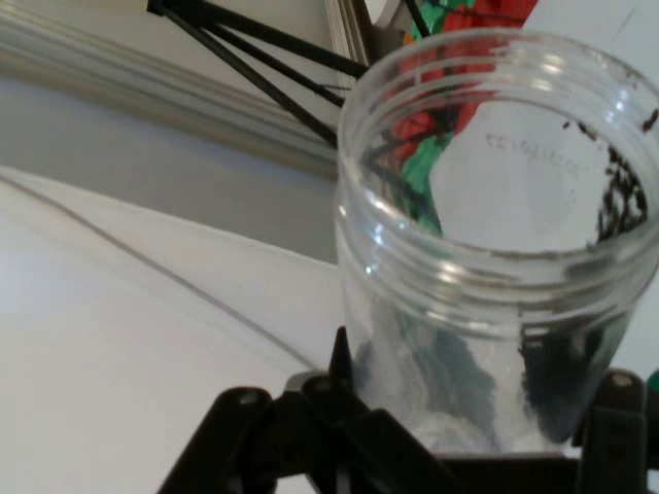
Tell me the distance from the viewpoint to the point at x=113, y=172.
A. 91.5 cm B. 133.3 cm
A. 91.5 cm
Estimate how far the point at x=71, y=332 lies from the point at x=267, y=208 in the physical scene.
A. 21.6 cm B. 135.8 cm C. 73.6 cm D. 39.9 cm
D. 39.9 cm
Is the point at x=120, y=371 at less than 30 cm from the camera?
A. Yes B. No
B. No
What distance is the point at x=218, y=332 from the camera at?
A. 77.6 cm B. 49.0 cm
A. 77.6 cm
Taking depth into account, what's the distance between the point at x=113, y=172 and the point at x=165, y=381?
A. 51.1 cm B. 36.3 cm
B. 36.3 cm
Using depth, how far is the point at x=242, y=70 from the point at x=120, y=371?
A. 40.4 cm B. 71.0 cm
A. 40.4 cm
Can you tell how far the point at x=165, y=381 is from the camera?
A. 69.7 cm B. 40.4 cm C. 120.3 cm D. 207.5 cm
A. 69.7 cm
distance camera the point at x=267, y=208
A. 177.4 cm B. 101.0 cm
B. 101.0 cm
